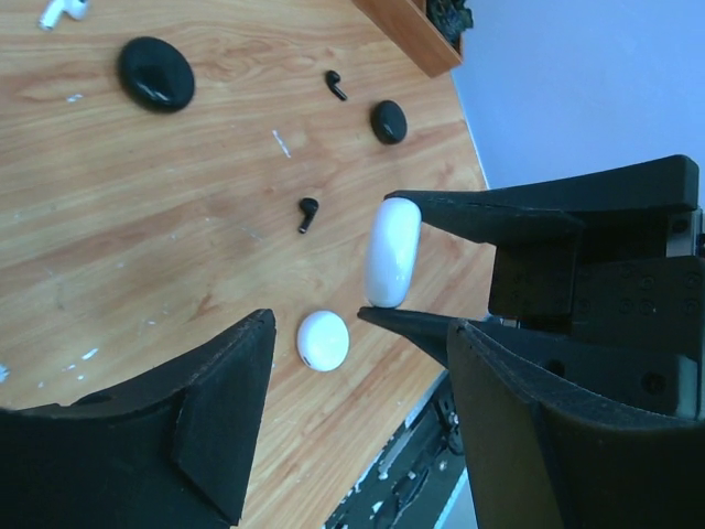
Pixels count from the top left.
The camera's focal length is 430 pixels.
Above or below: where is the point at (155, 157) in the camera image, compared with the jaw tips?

Above

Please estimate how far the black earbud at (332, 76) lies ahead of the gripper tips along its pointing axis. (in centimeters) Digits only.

33.5

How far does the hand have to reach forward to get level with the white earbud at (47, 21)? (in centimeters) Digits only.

18.2

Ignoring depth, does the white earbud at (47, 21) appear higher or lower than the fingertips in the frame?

Higher

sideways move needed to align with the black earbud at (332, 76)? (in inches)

left by 1.3

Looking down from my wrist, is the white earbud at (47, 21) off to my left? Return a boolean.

True

